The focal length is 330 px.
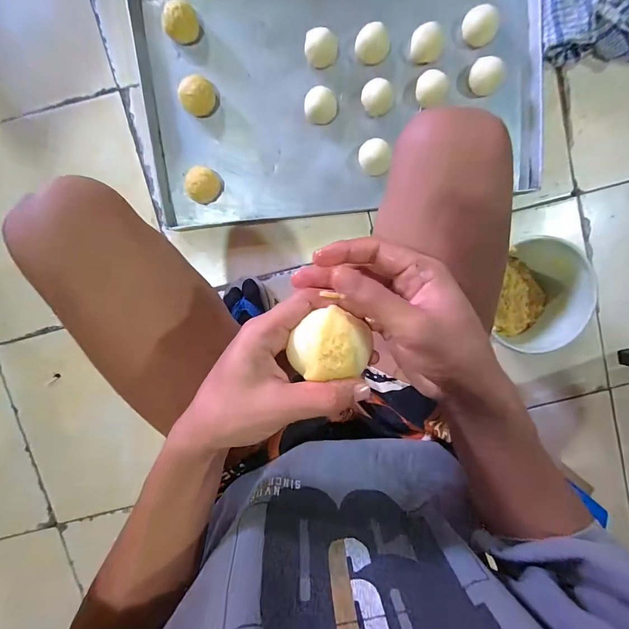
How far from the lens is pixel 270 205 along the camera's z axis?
2.155ft

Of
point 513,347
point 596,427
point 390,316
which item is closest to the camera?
point 390,316

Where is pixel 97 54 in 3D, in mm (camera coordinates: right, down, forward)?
(-449, -540, 687)

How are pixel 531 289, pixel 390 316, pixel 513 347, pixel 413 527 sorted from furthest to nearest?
1. pixel 531 289
2. pixel 513 347
3. pixel 413 527
4. pixel 390 316

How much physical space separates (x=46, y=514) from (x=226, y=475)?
673mm

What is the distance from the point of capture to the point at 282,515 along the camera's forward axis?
26.4 centimetres

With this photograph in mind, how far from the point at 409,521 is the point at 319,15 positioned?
31.55 inches

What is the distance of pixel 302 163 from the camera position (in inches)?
25.20

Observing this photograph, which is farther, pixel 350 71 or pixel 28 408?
pixel 28 408

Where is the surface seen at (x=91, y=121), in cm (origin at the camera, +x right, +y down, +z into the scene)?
(-41.4, -35.9, 61.6)

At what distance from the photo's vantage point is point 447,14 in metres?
0.607

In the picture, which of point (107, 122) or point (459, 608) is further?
point (107, 122)

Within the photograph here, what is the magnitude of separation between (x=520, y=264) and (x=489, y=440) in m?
0.541

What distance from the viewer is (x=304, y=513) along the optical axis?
0.901 ft

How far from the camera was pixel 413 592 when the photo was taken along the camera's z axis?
22.6 centimetres

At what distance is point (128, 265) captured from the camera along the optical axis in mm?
307

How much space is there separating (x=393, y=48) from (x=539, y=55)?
10.29 inches

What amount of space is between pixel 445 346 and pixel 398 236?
0.471 ft

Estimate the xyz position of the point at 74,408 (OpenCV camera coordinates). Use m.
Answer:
(-0.577, 0.227, 0.799)

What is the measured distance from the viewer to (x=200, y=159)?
638mm

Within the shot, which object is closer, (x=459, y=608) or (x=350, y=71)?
(x=459, y=608)

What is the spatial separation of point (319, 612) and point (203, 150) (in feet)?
2.271

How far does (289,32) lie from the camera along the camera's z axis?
60.8 centimetres
